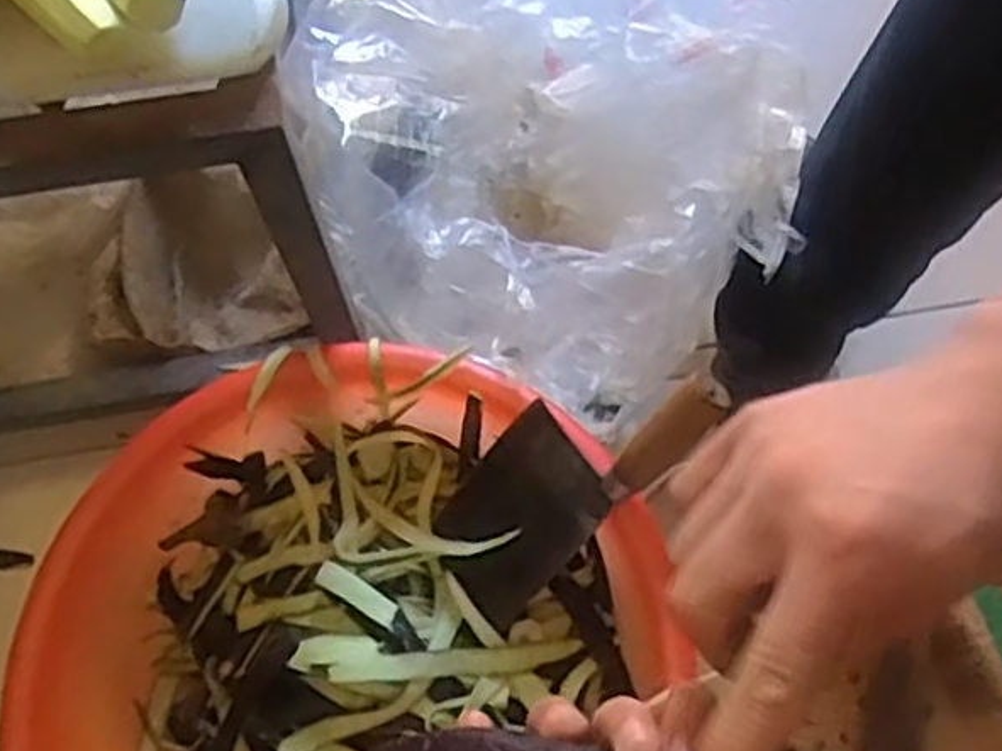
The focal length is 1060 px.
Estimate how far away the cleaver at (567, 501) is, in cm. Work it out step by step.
Edges: (473, 602), (706, 375)
Physical size ~ 21.2 cm
Size in pixels = sqrt((706 - 473)**2 + (602 - 375)**2) = 325 px
Distance = focal length * physical size / size in pixels = 1060 * 21.2 / 325 = 69.1 cm
